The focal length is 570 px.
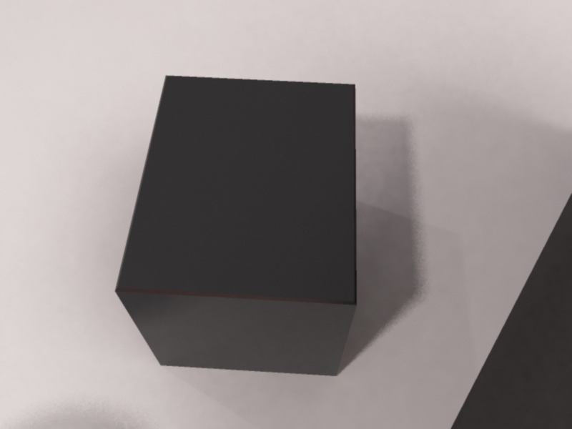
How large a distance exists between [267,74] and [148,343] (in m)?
0.174

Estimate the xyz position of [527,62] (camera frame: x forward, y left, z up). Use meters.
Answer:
(0.328, -0.139, 0.088)

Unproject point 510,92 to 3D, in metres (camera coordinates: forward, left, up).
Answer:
(0.316, -0.125, 0.068)

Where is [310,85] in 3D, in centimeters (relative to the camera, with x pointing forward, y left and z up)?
(21.3, -0.9, 4.8)

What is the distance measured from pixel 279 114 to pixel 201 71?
134mm

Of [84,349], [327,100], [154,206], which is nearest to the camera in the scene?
[154,206]

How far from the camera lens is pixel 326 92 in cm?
21.2

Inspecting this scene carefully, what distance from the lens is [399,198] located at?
279mm

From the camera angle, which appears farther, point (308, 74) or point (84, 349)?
point (308, 74)

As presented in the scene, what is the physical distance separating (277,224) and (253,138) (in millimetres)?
36

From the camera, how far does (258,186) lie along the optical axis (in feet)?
0.621

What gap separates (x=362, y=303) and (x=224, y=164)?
0.096 metres

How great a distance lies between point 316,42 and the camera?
336 mm

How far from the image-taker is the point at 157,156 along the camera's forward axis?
0.641ft

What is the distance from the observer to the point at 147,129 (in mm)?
301

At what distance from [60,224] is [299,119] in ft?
0.444

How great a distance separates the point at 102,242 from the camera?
10.43 inches

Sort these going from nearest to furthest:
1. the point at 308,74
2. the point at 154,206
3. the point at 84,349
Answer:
the point at 154,206 → the point at 84,349 → the point at 308,74

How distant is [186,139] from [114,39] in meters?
0.171

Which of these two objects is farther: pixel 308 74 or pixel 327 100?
pixel 308 74

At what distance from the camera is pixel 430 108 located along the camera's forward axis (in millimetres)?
309

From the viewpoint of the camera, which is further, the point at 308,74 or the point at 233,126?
the point at 308,74

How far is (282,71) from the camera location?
323 millimetres
